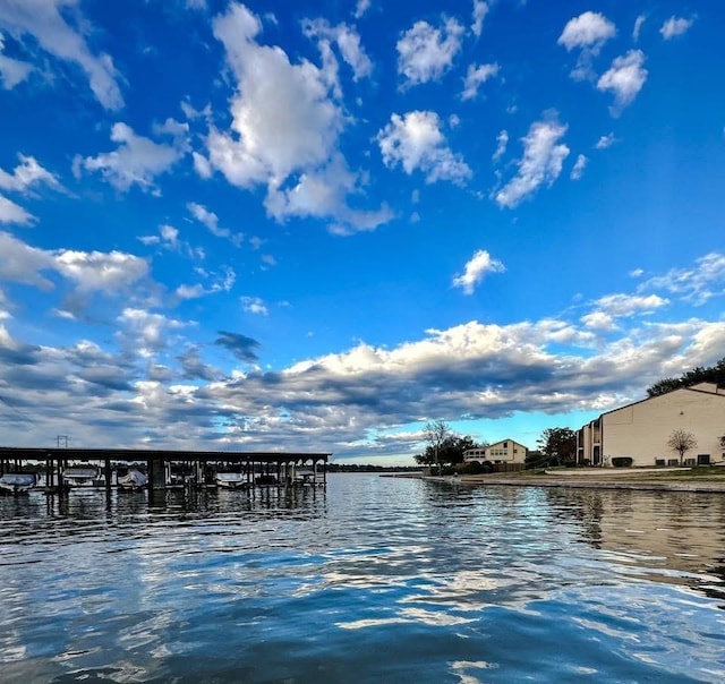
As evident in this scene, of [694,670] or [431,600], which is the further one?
[431,600]

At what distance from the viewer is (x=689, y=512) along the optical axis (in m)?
29.9

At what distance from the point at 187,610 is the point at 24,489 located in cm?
6775

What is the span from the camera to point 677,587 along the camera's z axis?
11.9 meters

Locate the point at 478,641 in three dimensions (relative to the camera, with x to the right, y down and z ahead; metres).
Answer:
(1.83, 4.73, 8.49)

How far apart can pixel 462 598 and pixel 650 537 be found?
1282 cm

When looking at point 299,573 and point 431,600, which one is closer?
point 431,600

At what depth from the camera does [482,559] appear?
1595 cm

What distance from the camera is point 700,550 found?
55.5 feet

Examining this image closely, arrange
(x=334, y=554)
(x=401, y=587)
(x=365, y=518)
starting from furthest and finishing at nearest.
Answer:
(x=365, y=518), (x=334, y=554), (x=401, y=587)

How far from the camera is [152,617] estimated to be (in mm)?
10273

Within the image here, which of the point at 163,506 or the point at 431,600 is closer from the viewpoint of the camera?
the point at 431,600

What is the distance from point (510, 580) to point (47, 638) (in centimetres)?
979

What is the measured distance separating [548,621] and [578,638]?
981 mm

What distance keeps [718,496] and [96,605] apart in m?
46.1

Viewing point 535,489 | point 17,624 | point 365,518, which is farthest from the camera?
point 535,489

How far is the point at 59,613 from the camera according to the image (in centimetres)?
1080

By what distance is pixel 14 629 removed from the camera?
9734 millimetres

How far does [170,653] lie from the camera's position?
8.21 metres

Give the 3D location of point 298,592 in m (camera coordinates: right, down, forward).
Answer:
(-1.45, 5.67, 12.17)

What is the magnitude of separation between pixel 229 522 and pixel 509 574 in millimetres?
20516

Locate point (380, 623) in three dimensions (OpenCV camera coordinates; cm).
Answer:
(31, 500, 957)

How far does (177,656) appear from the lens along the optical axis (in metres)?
8.12
